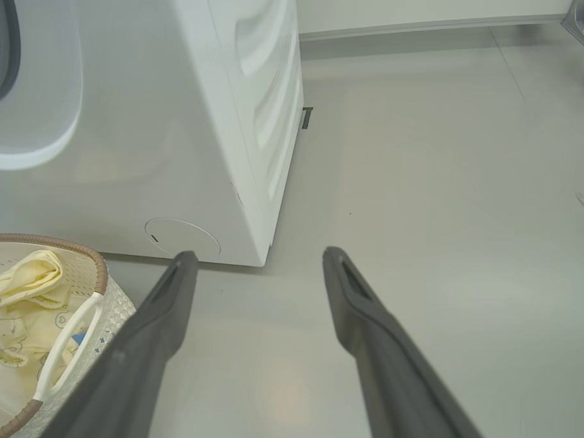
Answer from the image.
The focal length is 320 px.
As the crow flies, the surface at column 523, row 34 to the surface at column 519, row 379 is 0.790 meters.
The surface at column 523, row 34 is at a depth of 0.775 meters.
The depth at the surface at column 480, row 92 is 0.668 meters.
The depth at the surface at column 568, row 86 is 0.650 meters.
The direct distance between the surface at column 102, row 333 and the surface at column 209, row 85 works out to 0.283 meters.
The distance from the camera to the surface at column 102, row 333 minus the distance to the surface at column 209, row 85 comes out to 0.084 meters.
